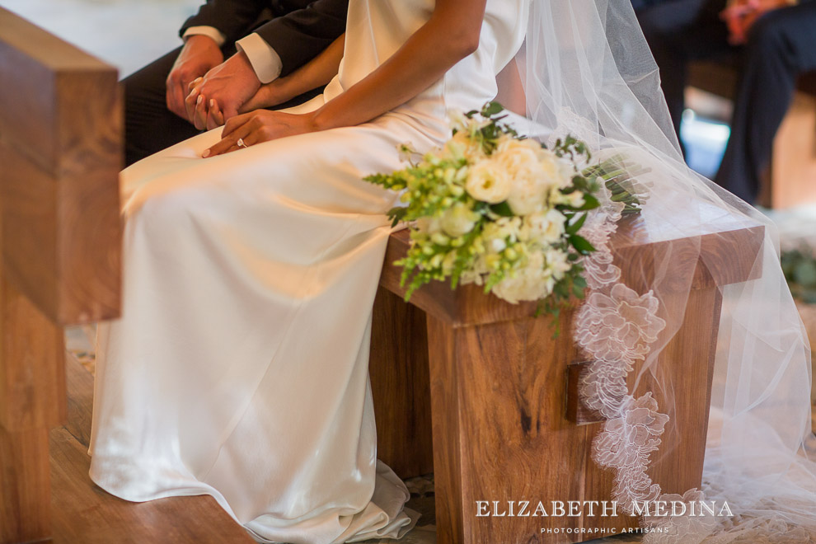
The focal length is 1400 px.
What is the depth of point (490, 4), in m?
1.598
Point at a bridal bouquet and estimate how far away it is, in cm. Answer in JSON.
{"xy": [497, 211], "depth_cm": 143.1}
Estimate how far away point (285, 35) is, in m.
1.845
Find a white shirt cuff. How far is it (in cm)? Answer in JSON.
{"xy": [260, 57], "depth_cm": 184.5}
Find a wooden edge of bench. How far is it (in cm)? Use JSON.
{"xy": [640, 274], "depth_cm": 154.3}
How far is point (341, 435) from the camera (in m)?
1.629
